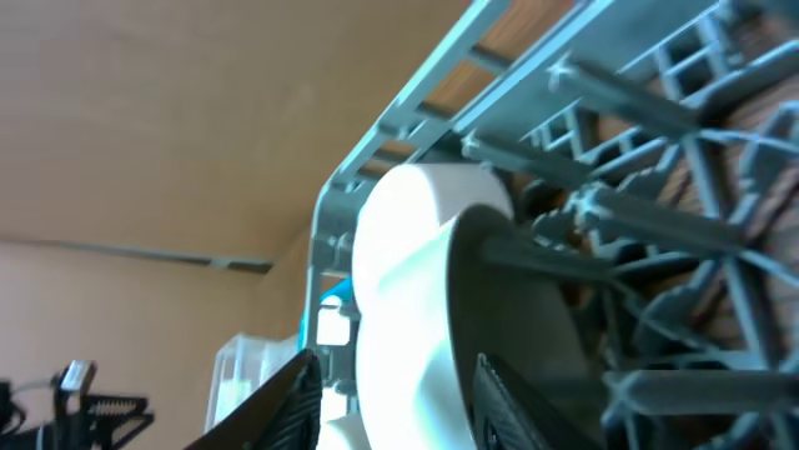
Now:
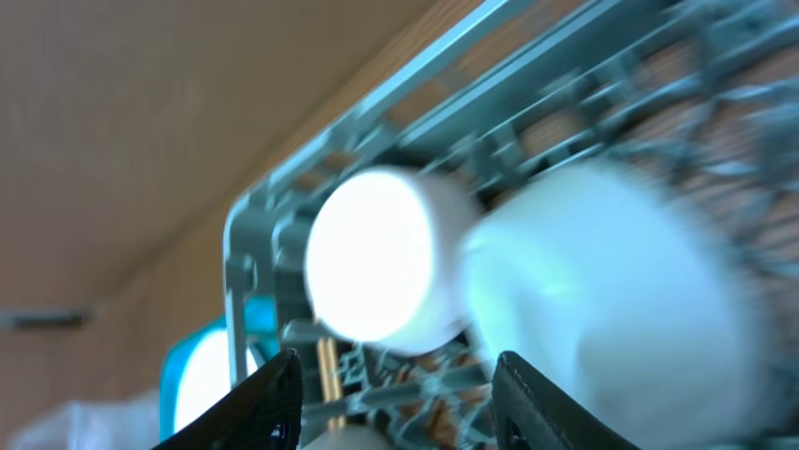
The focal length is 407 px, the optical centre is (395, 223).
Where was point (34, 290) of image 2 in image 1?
[231, 242]
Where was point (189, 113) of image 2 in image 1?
[308, 101]
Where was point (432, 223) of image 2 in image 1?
[440, 225]
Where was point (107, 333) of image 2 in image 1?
[278, 281]
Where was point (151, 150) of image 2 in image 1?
[286, 134]
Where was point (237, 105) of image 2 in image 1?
[348, 91]
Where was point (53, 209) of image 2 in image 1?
[229, 182]
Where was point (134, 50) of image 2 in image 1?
[256, 52]
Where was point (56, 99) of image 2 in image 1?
[213, 98]
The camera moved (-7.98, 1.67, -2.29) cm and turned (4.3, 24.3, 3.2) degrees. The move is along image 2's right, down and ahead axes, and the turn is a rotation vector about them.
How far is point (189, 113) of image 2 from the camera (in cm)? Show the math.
Match in image 1: (308, 101)
Lens distortion: small
With the camera's turn undone = (308, 101) rotated by (-4.3, -24.3, -3.2) degrees = (92, 123)
Disparity in x = 92 - 189 = -97 px
Pixels from centre = 92 - 395 = -303 px
Depth = (focal length × move right - pixels from centre × move ahead) / disparity = (407 × (-7.98) - (-303) × (-2.29)) / (-97) = (-3247.86 - 693.87) / (-97) = -3941.73 / (-97) = 40.6 cm
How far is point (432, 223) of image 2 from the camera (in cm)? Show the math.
Match in image 1: (440, 225)
Lens distortion: small
With the camera's turn undone = (440, 225) rotated by (-4.3, -24.3, -3.2) degrees = (264, 259)
Disparity in x = 264 - 432 = -168 px
Pixels from centre = 264 - 395 = -131 px
Depth = (focal length × move right - pixels from centre × move ahead) / disparity = (407 × (-7.98) - (-131) × (-2.29)) / (-168) = (-3247.86 - 299.99) / (-168) = -3547.85 / (-168) = 21.1 cm
